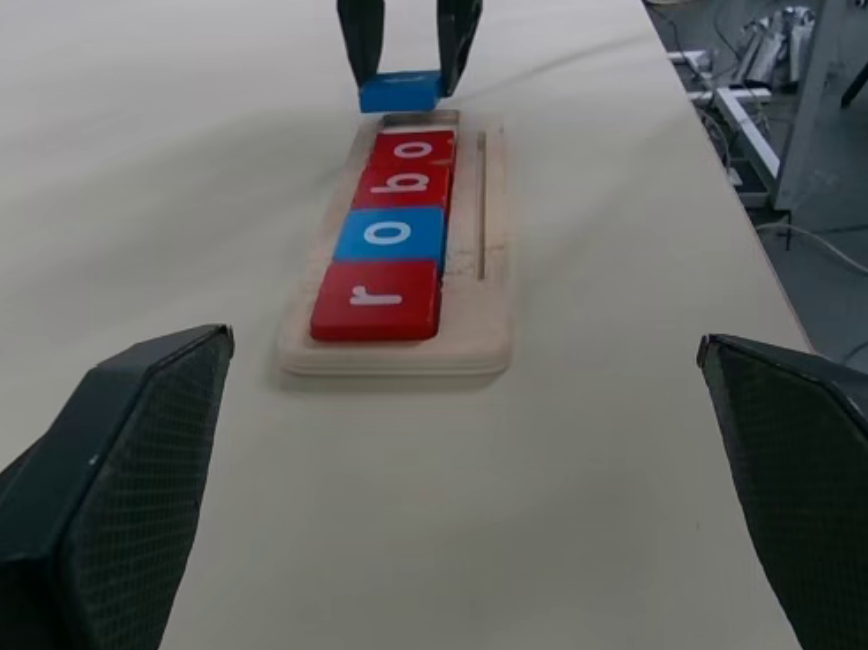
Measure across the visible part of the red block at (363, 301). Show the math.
Actual span ≈ 3.2 cm
Edges: (316, 302), (438, 300)
Span in pixels = sqrt((438 - 316)^2 + (302 - 300)^2) = 122 px
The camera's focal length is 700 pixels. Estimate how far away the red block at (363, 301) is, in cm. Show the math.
Distance = focal length * actual span / span in pixels = 700 * 3.2 / 122 = 18.4 cm
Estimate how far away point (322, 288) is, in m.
0.191
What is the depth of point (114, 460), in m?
0.064
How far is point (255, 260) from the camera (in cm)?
23.3
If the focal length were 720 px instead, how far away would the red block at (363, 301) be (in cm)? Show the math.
Distance = focal length * actual span / span in pixels = 720 * 3.2 / 122 = 18.9 cm
